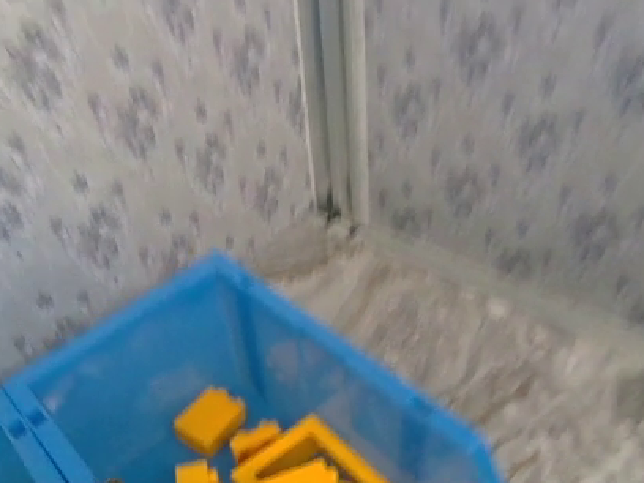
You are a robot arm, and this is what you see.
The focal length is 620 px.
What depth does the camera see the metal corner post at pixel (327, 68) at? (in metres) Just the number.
0.563
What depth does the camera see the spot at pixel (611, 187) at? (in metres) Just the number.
0.484
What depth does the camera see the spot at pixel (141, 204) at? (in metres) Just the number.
0.465
